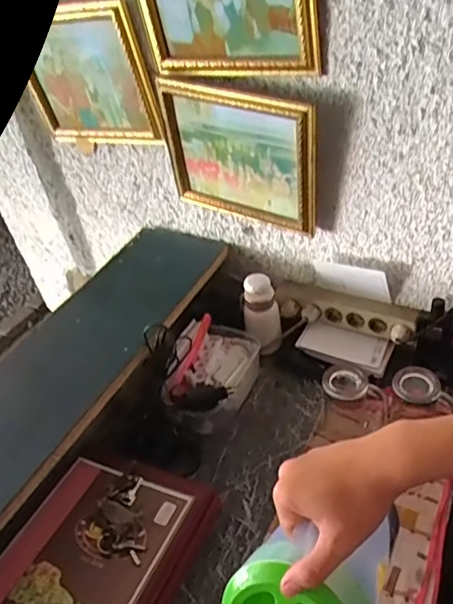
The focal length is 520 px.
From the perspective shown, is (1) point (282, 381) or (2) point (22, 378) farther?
(1) point (282, 381)

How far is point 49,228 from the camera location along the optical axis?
1329 mm

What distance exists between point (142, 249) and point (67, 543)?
58.3 cm

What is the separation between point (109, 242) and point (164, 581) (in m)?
0.828

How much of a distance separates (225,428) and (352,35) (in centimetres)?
66.3

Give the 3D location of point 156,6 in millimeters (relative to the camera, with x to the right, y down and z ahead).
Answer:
(-109, -470, 854)

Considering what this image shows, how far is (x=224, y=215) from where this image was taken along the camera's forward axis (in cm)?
105.8

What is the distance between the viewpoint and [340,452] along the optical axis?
445 millimetres

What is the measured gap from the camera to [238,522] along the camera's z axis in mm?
790

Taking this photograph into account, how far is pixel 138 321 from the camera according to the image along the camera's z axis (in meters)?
0.935

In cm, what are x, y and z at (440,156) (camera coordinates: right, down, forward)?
(32.4, -22.0, 76.9)

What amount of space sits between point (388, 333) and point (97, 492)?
57.0 cm

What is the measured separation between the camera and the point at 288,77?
2.687 feet

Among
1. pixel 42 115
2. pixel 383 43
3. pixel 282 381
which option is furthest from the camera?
pixel 42 115

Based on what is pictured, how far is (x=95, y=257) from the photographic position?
1.394m

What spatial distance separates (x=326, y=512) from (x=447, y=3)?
2.105 feet

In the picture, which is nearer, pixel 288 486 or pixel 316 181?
pixel 288 486

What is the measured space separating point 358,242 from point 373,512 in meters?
0.607

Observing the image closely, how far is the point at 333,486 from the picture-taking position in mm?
421

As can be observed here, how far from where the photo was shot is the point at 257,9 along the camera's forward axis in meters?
0.777

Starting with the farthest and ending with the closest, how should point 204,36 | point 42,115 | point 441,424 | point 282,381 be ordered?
1. point 42,115
2. point 282,381
3. point 204,36
4. point 441,424

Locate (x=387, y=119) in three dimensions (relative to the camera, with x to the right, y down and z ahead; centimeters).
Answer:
(24.5, -27.6, 77.8)

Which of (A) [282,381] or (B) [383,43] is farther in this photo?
(A) [282,381]
